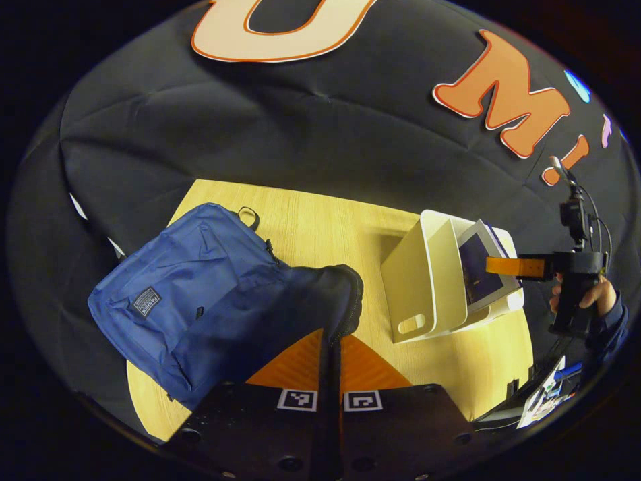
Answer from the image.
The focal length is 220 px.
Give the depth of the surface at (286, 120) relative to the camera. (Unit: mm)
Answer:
approx. 358 mm
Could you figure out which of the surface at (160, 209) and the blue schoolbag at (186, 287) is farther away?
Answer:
the surface at (160, 209)
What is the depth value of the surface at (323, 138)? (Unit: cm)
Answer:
approx. 40.0 cm
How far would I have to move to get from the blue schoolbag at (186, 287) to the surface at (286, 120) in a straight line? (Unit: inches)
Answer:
approx. 15.0 in
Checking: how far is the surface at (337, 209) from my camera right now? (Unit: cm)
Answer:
approx. 59.3 cm
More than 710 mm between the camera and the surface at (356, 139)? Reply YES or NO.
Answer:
NO
